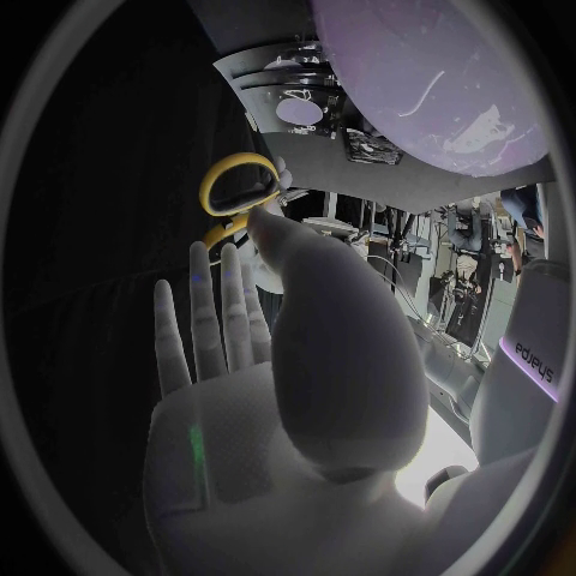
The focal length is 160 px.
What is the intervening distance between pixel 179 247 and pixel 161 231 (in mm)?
94

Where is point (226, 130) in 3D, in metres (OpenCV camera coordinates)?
(-0.259, -0.573, 0.578)

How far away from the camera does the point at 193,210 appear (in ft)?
1.722

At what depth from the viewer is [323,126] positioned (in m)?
0.258

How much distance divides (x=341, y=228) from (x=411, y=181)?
1.098 m

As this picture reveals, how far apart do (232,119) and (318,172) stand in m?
0.519

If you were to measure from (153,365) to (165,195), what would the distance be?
445 millimetres

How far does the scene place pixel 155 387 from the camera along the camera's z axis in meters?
0.429

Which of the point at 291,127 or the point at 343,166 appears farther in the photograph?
the point at 343,166

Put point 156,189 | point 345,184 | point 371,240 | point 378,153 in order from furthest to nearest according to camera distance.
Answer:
point 371,240 → point 345,184 → point 156,189 → point 378,153

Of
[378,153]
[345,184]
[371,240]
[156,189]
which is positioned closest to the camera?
[378,153]

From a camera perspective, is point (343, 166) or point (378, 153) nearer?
point (378, 153)

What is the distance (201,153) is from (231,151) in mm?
223

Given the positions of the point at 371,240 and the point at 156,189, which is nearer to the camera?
the point at 156,189

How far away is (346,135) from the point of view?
25.2 cm

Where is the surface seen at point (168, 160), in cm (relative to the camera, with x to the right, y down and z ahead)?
(-34.6, -30.9, 35.9)

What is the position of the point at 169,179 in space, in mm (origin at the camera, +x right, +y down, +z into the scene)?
(-349, -267, 385)

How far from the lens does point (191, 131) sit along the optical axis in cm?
40.4

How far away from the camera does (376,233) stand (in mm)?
1120

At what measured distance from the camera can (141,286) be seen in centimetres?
35.9

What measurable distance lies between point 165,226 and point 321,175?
20.40 inches

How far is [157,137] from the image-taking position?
29.7 cm

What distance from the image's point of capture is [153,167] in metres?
0.316
